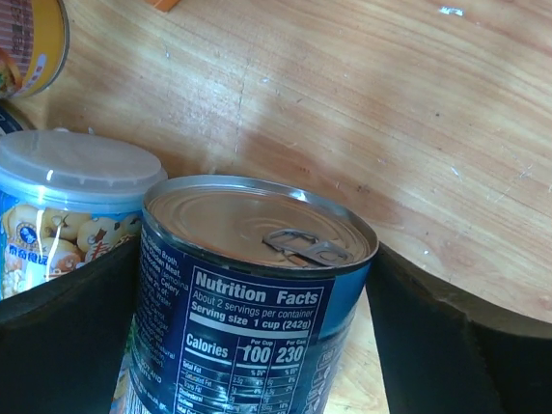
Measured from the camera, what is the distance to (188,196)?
0.15 metres

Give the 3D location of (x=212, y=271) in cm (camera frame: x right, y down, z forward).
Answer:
(-1.8, 1.8, 10.5)

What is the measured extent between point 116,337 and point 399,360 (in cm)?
8.5

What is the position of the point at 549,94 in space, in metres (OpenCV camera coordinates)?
(0.114, -0.047, 0.155)

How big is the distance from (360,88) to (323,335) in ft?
0.34

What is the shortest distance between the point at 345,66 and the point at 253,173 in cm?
6.3

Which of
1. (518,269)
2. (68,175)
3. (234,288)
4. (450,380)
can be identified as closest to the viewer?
(450,380)

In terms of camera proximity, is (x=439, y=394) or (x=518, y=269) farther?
(x=518, y=269)

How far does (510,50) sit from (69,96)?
7.76 inches

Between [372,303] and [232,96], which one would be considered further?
[232,96]

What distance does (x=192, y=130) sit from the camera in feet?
0.58

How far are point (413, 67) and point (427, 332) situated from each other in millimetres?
116

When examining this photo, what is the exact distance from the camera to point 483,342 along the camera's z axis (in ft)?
0.21

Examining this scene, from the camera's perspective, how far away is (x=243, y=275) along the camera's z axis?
10.5cm

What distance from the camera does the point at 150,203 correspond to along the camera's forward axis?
0.13 m

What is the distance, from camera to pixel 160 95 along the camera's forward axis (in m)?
0.17

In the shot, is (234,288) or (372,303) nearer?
(234,288)

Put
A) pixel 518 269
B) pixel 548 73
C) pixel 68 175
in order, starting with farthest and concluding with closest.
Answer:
pixel 518 269 → pixel 548 73 → pixel 68 175

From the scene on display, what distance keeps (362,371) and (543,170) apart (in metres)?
0.13

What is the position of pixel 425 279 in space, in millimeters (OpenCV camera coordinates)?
(40, 19, 102)

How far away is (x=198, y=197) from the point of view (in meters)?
0.15

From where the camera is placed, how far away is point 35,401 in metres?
0.08

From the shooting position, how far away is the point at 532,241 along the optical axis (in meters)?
0.17
